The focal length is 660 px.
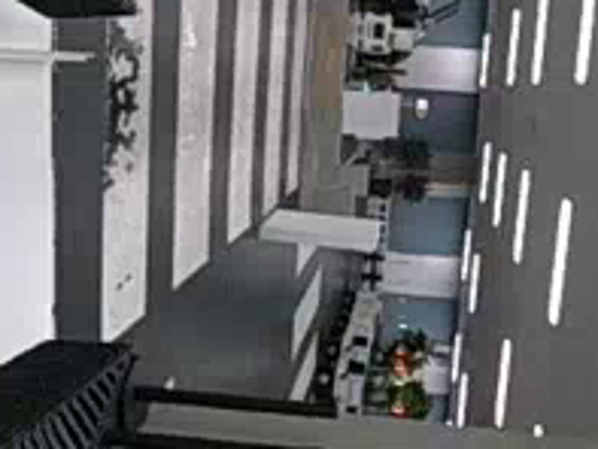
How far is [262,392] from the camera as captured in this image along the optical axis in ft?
18.988

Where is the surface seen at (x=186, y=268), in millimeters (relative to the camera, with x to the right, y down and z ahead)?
(-571, 222, 3520)

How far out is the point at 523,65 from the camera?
29.570 feet

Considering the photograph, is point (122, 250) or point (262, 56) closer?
point (122, 250)

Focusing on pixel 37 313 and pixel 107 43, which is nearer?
pixel 37 313

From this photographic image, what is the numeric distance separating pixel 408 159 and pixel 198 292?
402.96 inches

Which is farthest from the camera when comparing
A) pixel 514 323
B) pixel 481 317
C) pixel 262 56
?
pixel 481 317

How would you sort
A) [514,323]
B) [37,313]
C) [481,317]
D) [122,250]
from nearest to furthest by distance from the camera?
[37,313] < [122,250] < [514,323] < [481,317]

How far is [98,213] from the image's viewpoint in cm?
247.5

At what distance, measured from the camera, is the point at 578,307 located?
18.258 ft

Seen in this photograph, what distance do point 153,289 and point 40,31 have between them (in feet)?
8.179

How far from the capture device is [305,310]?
7950 millimetres

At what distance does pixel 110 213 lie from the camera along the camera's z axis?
258.5cm

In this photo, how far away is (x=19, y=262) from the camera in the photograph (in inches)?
26.08

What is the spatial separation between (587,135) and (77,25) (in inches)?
188.48

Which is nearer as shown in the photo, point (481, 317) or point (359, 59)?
point (359, 59)

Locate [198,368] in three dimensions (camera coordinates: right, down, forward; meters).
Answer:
(-0.559, 0.819, 3.908)

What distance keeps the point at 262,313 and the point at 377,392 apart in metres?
5.508

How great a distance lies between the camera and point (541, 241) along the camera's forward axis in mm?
7151

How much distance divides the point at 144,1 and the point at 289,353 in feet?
16.354

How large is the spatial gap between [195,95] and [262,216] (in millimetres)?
1855

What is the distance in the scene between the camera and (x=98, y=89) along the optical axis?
2.365 m

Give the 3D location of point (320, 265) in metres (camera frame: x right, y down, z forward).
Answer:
(0.305, 0.531, 8.817)
